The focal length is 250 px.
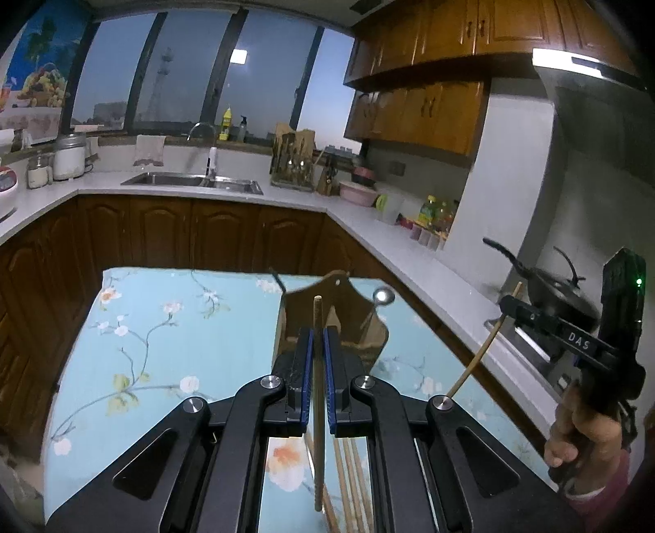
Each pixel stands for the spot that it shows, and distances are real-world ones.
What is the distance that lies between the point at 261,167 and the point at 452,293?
1.463 m

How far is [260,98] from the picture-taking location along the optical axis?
155.9 cm

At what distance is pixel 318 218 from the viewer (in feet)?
4.559

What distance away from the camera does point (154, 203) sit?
1.053m

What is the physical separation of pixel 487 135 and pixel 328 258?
98.2 centimetres

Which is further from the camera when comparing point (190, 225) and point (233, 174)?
point (233, 174)

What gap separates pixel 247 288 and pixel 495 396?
0.639 meters

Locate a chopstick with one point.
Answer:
(317, 410)

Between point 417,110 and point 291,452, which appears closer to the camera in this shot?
point 291,452

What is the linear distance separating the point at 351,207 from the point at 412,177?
0.461m

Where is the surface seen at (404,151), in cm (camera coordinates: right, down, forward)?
(61.2, -80.6, 153.0)

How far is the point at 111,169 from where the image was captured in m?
1.259

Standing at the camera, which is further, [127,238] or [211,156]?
[211,156]

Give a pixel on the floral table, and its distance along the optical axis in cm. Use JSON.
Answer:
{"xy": [156, 328], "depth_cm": 38.7}

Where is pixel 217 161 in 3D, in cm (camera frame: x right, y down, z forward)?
(-66.6, -73.0, 151.8)

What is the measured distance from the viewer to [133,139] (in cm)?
124.4

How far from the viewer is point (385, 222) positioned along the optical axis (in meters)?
1.370

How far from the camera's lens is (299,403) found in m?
0.068

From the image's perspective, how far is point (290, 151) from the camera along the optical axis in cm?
149.0
